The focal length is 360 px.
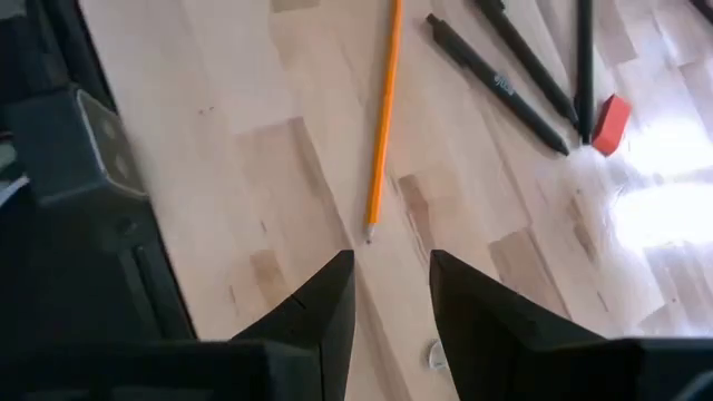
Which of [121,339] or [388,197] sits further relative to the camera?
[388,197]

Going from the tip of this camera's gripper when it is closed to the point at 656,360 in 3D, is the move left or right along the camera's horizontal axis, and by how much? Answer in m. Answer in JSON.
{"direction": "right", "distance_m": 0.018}

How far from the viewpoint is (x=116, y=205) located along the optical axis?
15.7 centimetres

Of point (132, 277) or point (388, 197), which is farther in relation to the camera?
point (388, 197)

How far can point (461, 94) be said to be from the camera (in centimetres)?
25.8

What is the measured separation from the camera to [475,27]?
0.895 ft

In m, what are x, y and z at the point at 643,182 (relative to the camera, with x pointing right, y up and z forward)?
(0.235, 0.016, 0.301)

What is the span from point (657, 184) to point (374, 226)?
26.1 cm

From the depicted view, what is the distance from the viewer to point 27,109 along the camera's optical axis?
13.0 centimetres

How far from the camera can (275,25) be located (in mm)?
223

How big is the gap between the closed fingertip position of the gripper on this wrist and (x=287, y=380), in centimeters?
7.1

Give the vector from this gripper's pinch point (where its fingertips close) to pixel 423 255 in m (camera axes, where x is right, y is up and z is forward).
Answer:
(0.027, -0.016, 0.118)

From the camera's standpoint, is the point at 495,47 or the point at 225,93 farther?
the point at 495,47

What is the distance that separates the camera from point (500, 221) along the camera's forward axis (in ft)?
0.819

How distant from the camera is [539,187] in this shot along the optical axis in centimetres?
26.5

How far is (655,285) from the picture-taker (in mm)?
286

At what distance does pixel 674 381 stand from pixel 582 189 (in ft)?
0.917

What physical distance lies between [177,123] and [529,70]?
0.819 ft

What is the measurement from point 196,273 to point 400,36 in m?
0.199

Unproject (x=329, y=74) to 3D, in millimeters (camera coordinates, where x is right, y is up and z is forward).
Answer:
(-22, 80, 228)

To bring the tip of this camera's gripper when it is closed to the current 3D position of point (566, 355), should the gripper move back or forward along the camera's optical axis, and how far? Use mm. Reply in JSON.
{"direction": "back", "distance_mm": 63}

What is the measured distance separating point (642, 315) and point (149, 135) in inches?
14.22

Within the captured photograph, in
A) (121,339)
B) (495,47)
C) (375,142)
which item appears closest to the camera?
(121,339)

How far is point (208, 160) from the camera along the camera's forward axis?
197 millimetres

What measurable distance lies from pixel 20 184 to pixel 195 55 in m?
0.106

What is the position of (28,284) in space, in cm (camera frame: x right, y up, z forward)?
(-15.4, -3.8, 16.4)

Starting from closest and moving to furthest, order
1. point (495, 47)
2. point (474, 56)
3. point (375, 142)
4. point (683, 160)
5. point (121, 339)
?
point (121, 339), point (375, 142), point (474, 56), point (495, 47), point (683, 160)
